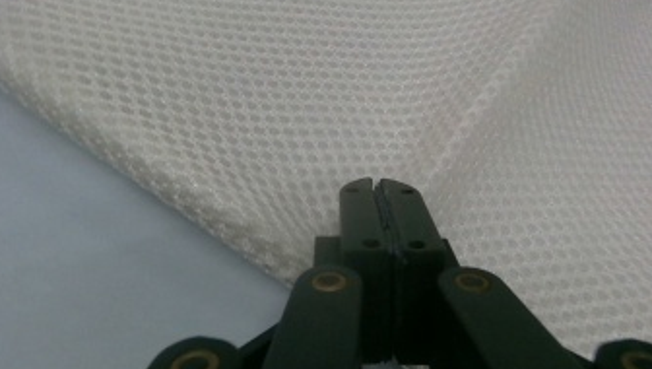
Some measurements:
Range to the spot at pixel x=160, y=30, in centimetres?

about 13.7 centimetres

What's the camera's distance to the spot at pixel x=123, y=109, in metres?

about 0.117 metres

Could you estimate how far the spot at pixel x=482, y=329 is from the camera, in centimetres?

about 6.1 centimetres

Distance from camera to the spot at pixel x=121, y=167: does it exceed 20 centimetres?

no

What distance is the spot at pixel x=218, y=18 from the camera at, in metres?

about 0.149 metres

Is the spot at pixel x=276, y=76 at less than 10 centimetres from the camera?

no

